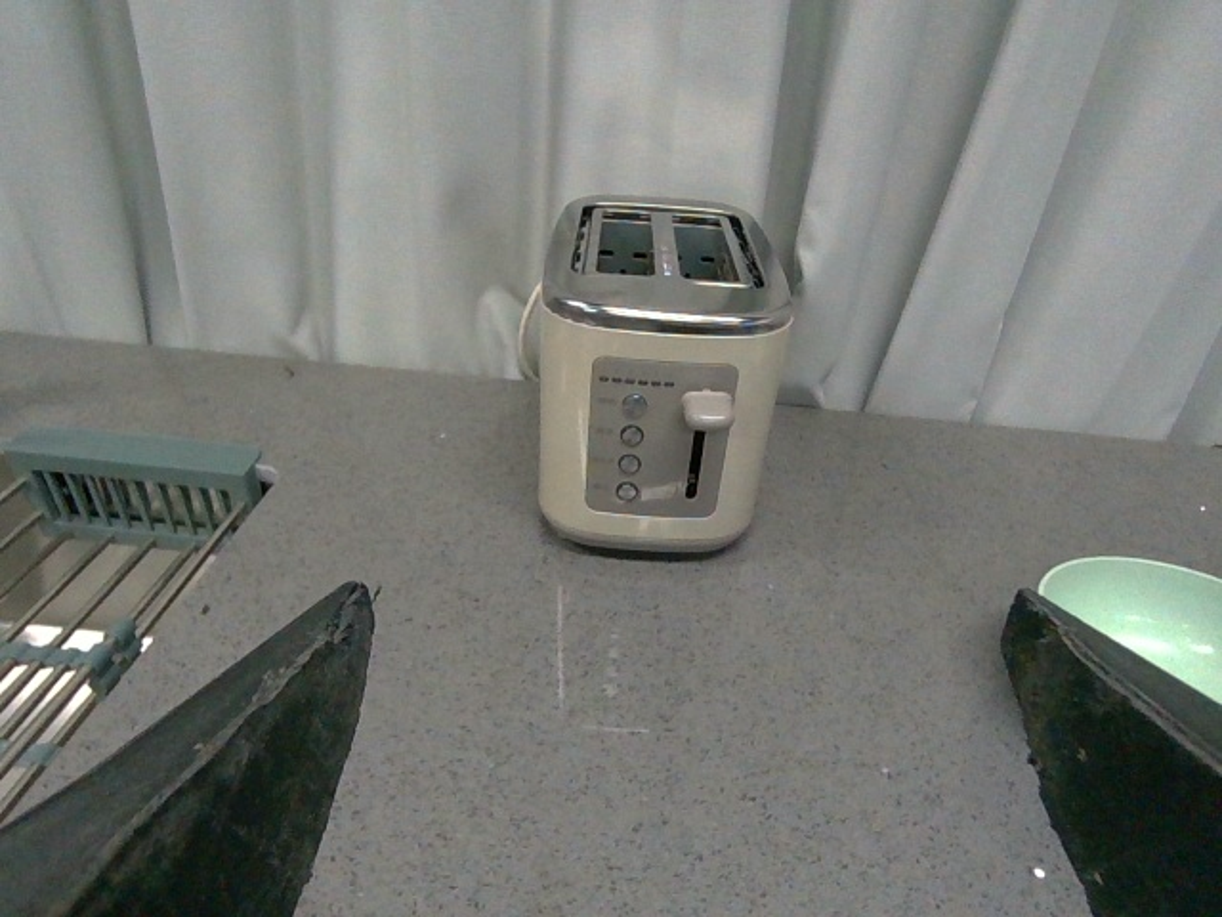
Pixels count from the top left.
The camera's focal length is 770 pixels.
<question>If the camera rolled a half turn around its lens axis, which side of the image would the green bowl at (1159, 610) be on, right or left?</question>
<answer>left</answer>
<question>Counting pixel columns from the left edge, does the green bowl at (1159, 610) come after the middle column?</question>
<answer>yes</answer>
